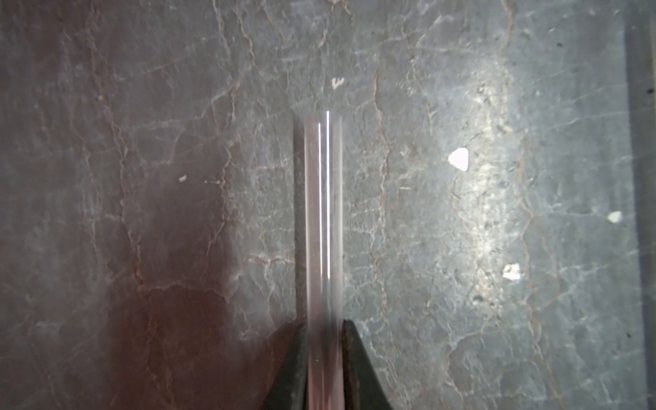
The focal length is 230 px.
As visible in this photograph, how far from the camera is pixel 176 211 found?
4.20 inches

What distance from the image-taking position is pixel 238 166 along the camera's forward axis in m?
0.104

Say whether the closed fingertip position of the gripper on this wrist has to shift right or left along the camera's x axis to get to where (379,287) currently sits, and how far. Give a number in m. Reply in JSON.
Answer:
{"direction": "right", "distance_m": 0.023}

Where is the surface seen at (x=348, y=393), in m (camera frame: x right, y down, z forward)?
(0.007, 0.057, 0.074)

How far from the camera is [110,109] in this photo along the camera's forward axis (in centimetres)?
10.8

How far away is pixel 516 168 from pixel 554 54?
1.77 inches

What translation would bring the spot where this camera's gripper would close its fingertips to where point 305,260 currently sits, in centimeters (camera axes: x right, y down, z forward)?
(-1.0, -2.7, 0.7)

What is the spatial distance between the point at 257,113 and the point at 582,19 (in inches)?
5.37

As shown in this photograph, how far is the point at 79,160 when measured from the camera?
110 mm

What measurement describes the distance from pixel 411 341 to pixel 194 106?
13.7cm

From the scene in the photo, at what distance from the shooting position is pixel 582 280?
0.305ft

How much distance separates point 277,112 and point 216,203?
47mm

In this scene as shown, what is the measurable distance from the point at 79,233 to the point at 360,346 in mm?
139

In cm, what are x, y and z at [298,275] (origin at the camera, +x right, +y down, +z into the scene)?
(-1.3, 3.0, 10.2)

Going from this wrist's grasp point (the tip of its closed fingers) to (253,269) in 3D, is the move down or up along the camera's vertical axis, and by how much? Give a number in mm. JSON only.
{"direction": "up", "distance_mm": 23}

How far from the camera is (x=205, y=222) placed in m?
0.106

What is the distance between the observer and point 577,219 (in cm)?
9.3

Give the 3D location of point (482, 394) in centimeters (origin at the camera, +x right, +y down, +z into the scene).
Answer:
(6.6, 7.6, 9.7)

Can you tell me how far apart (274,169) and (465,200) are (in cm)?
8.3

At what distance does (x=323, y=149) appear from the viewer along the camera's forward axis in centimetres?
10.1

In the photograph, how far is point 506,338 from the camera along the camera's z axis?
96 mm

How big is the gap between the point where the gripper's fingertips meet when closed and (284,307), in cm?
2.2
